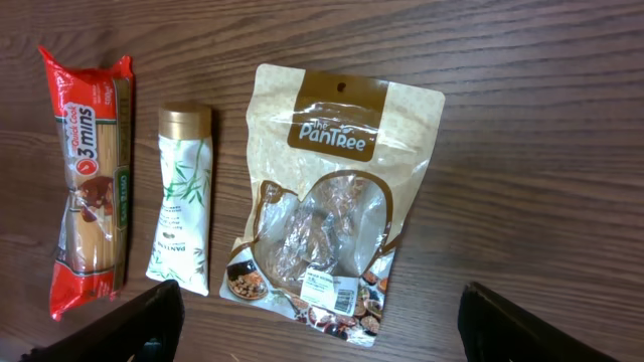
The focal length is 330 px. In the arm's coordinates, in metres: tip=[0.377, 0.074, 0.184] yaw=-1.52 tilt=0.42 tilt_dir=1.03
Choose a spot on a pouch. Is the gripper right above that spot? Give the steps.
Pouch: pixel (337, 151)
Going straight down, the gripper lands at: (398, 181)
Gap right in the picture ≈ -0.047 m
Gap up in the picture ≈ 0.023 m
Picture right, in the arm's axes = (cos(yaw), sin(yaw)) = (cos(-1.52), sin(-1.52)) = (0.051, -0.999)
Picture up, in the arm's axes = (-sin(yaw), cos(yaw)) = (0.999, 0.051)
Move = gap right * picture right + gap up * picture up = -0.047 * (0.051, -0.999) + 0.023 * (0.999, 0.051) = (0.021, 0.048) m
Target = tip + move = (0.377, 0.074) + (0.021, 0.048) = (0.398, 0.122) m
Length of the move = sqrt(0.021^2 + 0.048^2) = 0.052 m
Lined up (within 0.02 m)? 0.052 >= 0.02, so no
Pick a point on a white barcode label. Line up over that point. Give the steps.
White barcode label: pixel (337, 292)
Going straight down, the gripper lands at: (398, 181)
Gap right in the picture ≈ -0.044 m
Gap up in the picture ≈ -0.100 m
Picture right, in the arm's axes = (cos(yaw), sin(yaw)) = (cos(-1.52), sin(-1.52)) = (0.051, -0.999)
Picture up, in the arm's axes = (-sin(yaw), cos(yaw)) = (0.999, 0.051)
Move = gap right * picture right + gap up * picture up = -0.044 * (0.051, -0.999) + (-0.100) * (0.999, 0.051) = (-0.102, 0.039) m
Target = tip + move = (0.377, 0.074) + (-0.102, 0.039) = (0.275, 0.113) m
Length of the move = sqrt((-0.102)^2 + 0.039^2) = 0.109 m
Lined up to begin with (within 0.02 m)? 0.109 >= 0.02, so no
